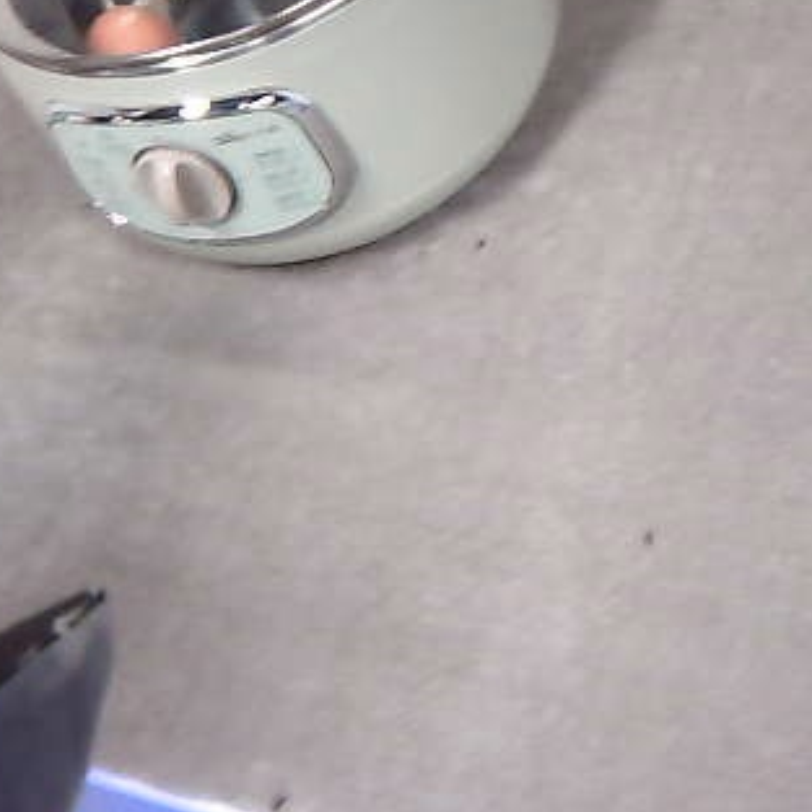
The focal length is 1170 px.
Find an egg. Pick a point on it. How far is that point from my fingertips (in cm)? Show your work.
Where the fingertips would meet: at (520, 621), depth ≈ 13.4 cm
Egg: at (131, 29), depth ≈ 52.7 cm
Ahead = object depth - fingertip depth = 52.7 - 13.4 = 39.3 cm
Right of the fingertips ≈ -17.5 cm
Down from the fingertips ≈ -19.0 cm
Distance = √(ahead² + right² + down²) = √(39.3² + (-17.5)² + (-19.0)²) = 47.0 cm
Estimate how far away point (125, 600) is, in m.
0.471
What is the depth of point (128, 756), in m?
0.438
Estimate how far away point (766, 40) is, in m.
0.546
